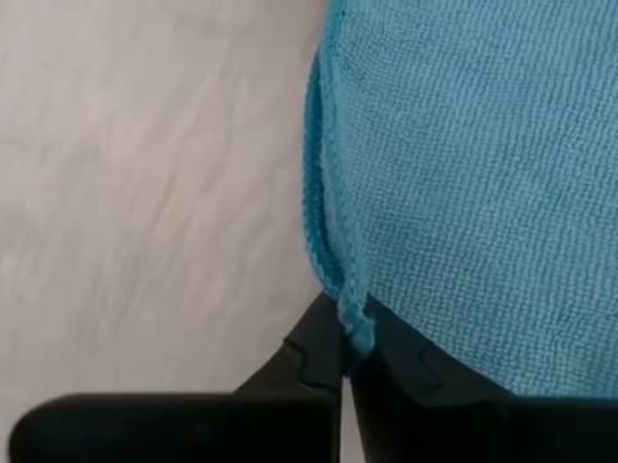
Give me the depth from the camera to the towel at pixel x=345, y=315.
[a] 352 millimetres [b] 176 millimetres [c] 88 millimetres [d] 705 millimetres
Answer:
c
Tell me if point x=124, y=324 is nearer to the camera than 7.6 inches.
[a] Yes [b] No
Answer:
a
